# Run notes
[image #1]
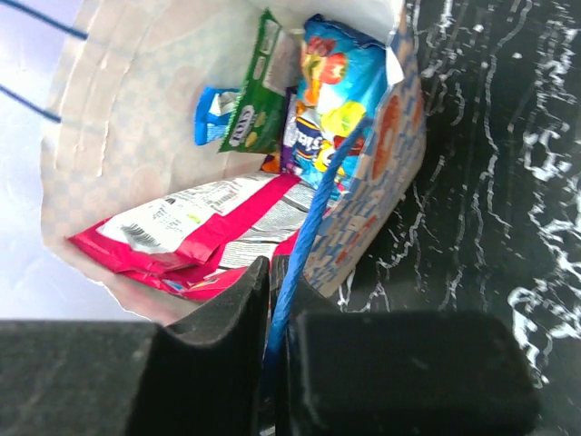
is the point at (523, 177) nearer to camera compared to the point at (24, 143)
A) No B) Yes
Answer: B
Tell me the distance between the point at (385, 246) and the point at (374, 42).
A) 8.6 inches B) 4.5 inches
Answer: A
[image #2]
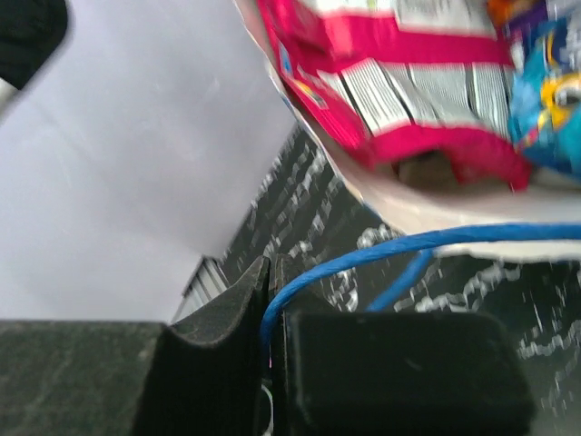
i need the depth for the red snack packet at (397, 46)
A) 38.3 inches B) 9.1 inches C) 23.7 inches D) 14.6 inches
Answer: B
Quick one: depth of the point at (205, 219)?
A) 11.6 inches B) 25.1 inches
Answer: B
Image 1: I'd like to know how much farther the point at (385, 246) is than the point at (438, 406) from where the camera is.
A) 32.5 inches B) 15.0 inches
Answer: B
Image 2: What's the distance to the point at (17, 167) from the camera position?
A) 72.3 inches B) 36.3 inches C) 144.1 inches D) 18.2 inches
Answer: D
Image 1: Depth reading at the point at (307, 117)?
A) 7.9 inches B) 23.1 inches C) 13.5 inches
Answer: C
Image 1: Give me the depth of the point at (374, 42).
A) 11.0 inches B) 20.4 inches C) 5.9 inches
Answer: A
